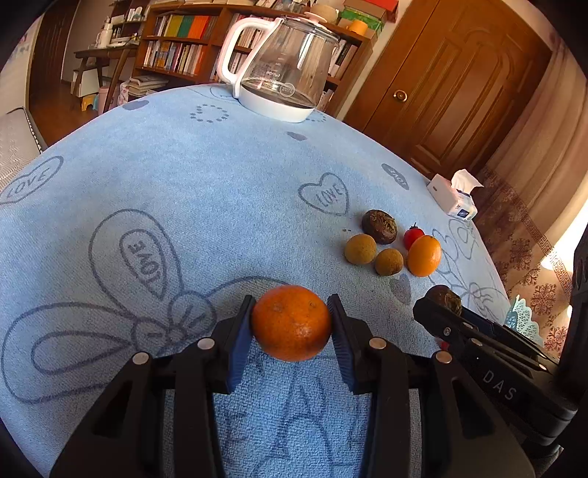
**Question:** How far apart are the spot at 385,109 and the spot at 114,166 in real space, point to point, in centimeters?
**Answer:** 126.3 centimeters.

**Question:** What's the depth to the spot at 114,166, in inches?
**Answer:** 5.5 inches.

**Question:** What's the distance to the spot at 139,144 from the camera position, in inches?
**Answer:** 6.6 inches.

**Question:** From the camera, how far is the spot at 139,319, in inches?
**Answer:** 3.6 inches.

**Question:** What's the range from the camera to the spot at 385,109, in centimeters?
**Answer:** 99.7 centimeters.

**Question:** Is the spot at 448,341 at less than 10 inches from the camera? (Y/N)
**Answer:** Y.

